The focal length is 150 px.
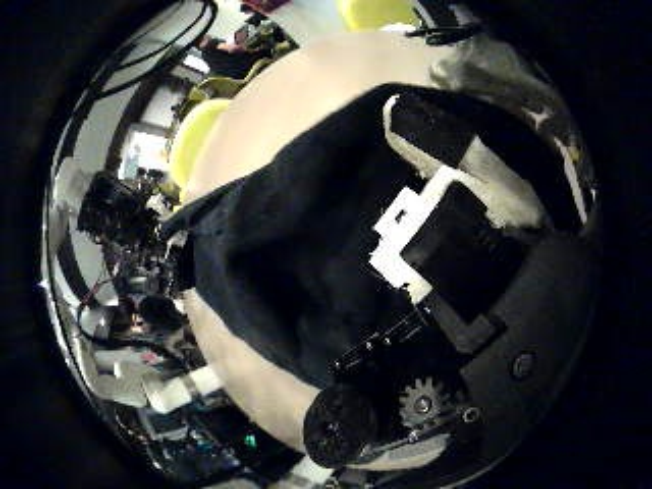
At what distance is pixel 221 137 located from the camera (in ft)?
0.879

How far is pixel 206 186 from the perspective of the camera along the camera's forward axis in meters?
0.278

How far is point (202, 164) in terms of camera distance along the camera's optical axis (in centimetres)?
31.2

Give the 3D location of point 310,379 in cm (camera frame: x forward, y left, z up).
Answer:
(13.0, 1.1, -15.1)

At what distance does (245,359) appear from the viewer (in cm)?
20.2

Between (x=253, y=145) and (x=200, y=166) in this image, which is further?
(x=200, y=166)

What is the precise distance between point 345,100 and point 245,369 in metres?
0.422

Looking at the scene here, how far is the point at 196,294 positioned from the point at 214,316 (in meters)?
0.107

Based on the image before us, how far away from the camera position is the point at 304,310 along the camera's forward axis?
113 millimetres

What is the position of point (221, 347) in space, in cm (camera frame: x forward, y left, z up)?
(24.7, 21.3, -22.7)

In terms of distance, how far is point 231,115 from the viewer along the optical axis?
26.0 centimetres

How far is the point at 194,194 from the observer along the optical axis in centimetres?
32.1

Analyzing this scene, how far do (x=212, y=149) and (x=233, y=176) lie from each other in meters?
0.173

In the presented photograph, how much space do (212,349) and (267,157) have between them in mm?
434

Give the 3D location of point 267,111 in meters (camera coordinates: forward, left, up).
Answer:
(0.189, 0.084, 0.204)

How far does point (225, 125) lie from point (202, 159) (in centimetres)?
11.8

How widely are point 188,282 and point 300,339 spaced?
11.35 inches

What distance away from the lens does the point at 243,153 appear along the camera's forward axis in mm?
209

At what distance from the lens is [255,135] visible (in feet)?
0.646
